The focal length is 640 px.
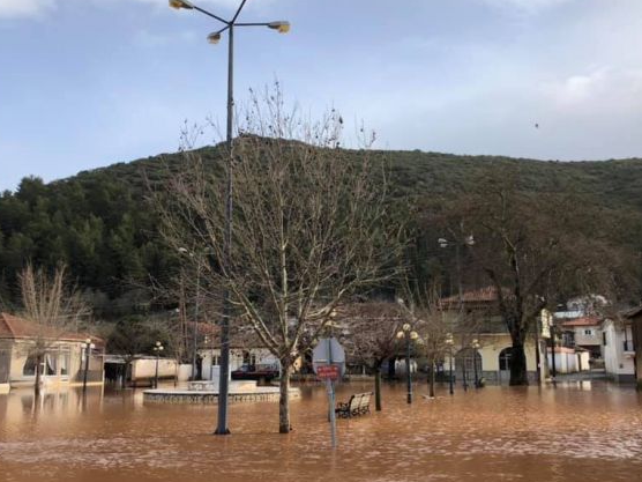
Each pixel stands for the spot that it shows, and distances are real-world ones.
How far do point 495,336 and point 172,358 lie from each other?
27.5 metres

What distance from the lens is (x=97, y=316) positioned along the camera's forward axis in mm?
73429

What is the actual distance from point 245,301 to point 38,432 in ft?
21.9

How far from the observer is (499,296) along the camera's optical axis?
1649 inches

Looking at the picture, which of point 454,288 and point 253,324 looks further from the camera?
point 454,288

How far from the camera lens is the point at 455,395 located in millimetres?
32413

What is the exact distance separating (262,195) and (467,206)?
2867 cm

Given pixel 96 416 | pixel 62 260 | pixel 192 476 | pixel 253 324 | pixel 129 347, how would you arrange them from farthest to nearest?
pixel 62 260 → pixel 129 347 → pixel 96 416 → pixel 253 324 → pixel 192 476

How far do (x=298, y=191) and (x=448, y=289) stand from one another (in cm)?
5094

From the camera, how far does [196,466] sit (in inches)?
427

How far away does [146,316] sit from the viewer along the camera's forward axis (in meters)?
64.2

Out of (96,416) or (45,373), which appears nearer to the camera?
(96,416)

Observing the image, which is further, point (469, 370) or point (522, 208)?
point (469, 370)

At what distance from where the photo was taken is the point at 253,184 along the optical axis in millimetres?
15587

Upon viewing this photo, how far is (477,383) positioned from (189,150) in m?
31.6

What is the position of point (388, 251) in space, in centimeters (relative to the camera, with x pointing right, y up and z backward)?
(180, -28, -1711)

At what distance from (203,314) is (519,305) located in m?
27.8

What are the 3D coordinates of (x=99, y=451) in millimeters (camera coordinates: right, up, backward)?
(-4506, -4283, -12917)

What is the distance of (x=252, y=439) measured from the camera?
14.4 metres

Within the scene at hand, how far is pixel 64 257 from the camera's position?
77.0 m

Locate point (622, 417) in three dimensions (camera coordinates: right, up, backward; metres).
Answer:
(9.34, -5.47, -19.80)

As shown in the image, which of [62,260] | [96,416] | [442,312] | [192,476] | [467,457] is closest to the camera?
[192,476]

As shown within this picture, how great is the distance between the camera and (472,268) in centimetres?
4380
